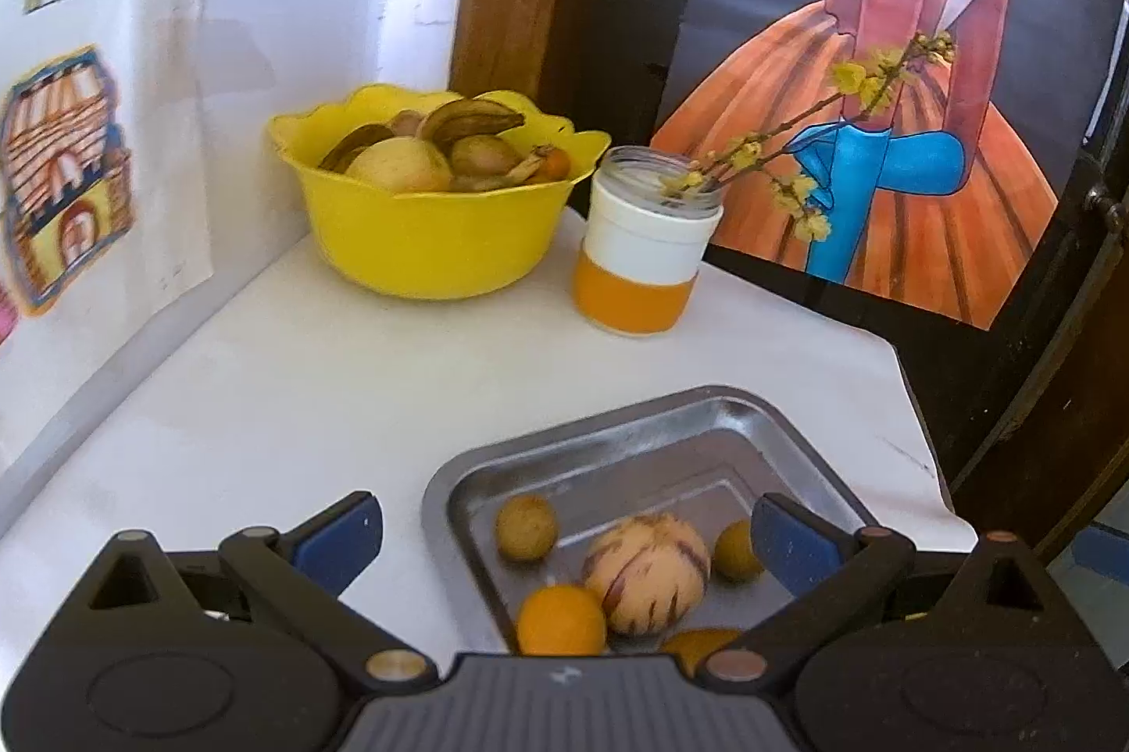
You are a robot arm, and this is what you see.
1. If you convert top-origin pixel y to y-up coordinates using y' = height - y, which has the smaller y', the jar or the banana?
The jar.
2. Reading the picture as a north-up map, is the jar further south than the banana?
Yes.
